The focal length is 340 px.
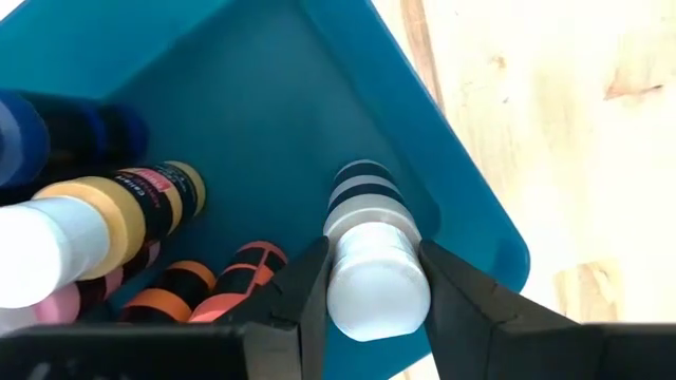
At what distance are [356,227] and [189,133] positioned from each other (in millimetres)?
125

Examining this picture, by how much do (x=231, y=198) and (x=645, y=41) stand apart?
24.0 centimetres

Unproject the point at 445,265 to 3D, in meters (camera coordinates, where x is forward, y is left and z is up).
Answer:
(0.085, -0.026, -0.018)

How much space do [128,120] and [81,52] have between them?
3.4 centimetres

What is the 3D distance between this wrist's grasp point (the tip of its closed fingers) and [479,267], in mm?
65

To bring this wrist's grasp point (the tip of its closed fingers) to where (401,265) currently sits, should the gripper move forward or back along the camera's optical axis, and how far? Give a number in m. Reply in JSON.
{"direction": "back", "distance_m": 0.027}

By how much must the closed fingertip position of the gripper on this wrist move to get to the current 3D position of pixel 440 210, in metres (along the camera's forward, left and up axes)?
(0.084, -0.046, 0.009)

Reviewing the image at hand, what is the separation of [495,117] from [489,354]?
0.16 meters

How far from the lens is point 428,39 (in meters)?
0.18

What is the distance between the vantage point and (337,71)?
17.9 centimetres

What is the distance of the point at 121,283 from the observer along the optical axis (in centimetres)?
15.7

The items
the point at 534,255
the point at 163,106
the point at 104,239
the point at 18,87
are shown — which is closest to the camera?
the point at 104,239

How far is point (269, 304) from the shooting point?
0.07 meters

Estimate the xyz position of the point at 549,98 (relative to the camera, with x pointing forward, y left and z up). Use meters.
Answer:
(0.186, -0.115, 0.052)

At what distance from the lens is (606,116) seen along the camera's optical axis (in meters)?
0.19

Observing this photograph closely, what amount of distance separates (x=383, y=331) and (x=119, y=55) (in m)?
0.17

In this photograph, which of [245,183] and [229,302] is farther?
[245,183]

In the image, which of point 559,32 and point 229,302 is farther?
point 559,32

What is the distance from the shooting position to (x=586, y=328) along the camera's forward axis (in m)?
0.04

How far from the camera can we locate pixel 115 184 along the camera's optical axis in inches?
4.67

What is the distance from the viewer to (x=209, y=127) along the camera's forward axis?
0.18 metres

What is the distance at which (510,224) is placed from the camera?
5.01 inches

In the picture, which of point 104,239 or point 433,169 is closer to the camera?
point 104,239

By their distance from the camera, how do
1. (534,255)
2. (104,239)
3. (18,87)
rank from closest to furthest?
(104,239) → (18,87) → (534,255)

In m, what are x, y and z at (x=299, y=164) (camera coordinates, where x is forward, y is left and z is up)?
(0.187, 0.023, 0.016)

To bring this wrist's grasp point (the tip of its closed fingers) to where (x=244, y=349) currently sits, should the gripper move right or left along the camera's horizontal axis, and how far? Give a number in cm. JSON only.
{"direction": "left", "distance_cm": 2.0}

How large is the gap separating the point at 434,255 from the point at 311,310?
0.04 meters
